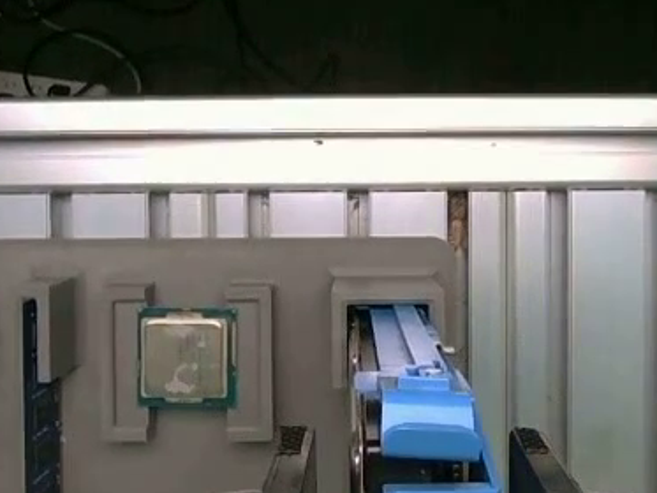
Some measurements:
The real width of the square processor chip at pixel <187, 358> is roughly 3.5 centimetres.
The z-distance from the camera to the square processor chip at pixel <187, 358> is 25.8 centimetres.
